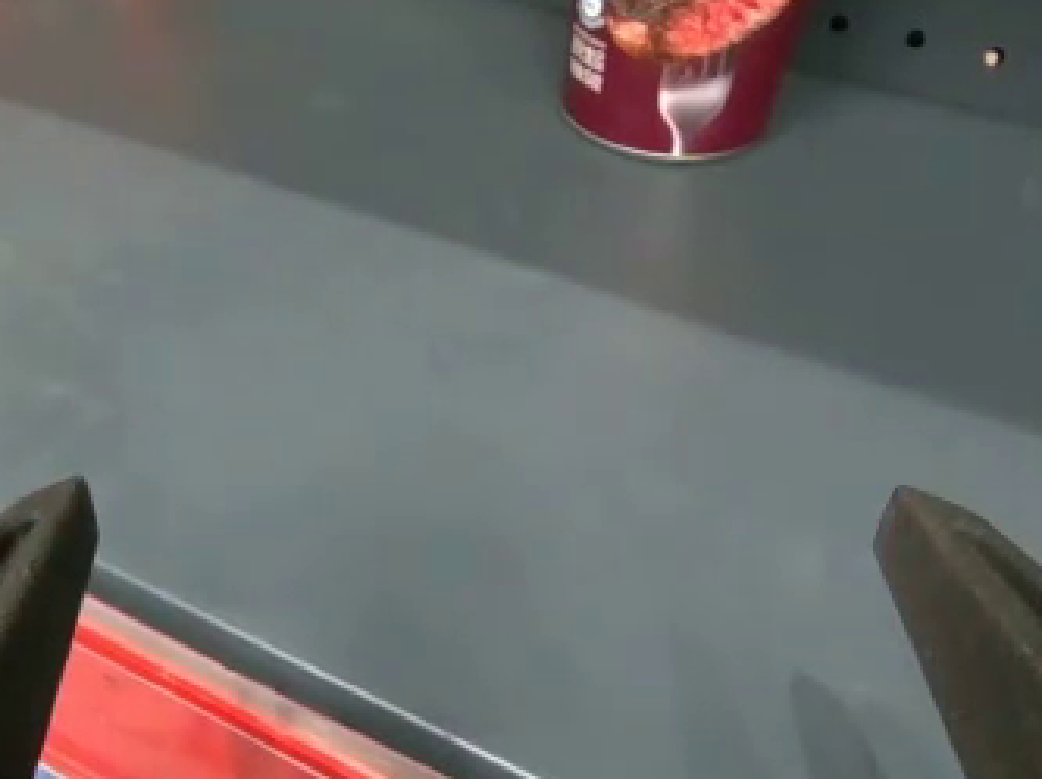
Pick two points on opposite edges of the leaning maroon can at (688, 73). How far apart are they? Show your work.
Actual span ~ 7.3 cm
Edge pixels: (567, 73), (783, 73)
Span in pixels = 783 - 567 = 216 px
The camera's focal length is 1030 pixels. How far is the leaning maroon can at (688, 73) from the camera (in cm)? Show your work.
Distance = focal length * actual span / span in pixels = 1030 * 7.3 / 216 = 34.8 cm
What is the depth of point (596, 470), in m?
0.251
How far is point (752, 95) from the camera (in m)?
0.351
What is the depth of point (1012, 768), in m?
0.098
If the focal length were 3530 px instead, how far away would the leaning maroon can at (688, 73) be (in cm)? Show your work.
Distance = focal length * actual span / span in pixels = 3530 * 7.3 / 216 = 119.3 cm
